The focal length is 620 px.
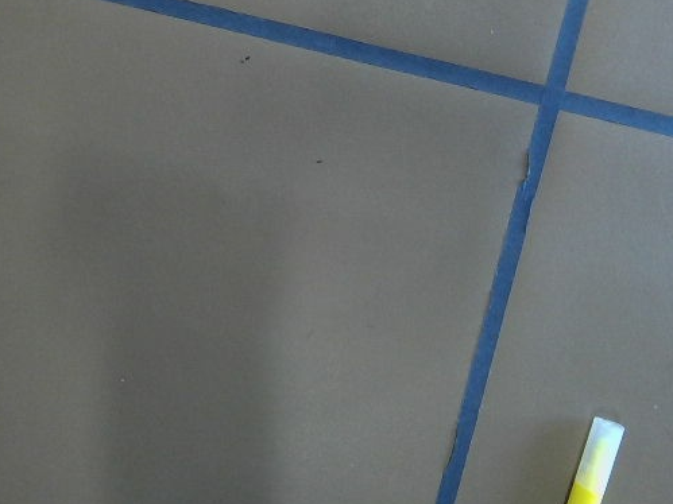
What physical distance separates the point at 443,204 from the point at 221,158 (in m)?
0.12

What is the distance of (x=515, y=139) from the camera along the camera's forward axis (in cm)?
32.5

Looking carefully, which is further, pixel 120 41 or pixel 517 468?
pixel 517 468

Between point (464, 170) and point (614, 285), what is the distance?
0.329 ft

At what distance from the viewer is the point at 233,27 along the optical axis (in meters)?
0.32

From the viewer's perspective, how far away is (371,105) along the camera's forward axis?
1.058 feet

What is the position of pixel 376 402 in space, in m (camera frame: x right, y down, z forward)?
(0.022, 0.081, 0.338)

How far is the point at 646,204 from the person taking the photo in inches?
12.93

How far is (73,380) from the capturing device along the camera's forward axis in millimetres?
336

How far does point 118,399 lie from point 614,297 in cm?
27.0

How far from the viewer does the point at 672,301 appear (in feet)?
1.09

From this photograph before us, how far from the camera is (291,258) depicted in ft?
1.08

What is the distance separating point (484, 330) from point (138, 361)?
7.32 inches

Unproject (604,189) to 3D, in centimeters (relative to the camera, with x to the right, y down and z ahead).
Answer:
(14.1, -3.3, 32.7)

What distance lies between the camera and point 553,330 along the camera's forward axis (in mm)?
335

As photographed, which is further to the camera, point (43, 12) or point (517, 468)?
point (517, 468)

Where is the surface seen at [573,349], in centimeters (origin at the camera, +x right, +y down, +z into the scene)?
(12.6, 5.2, 33.6)

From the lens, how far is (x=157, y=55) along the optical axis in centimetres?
31.9

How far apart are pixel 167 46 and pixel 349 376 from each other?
0.651 ft

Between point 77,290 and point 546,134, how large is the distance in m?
0.26
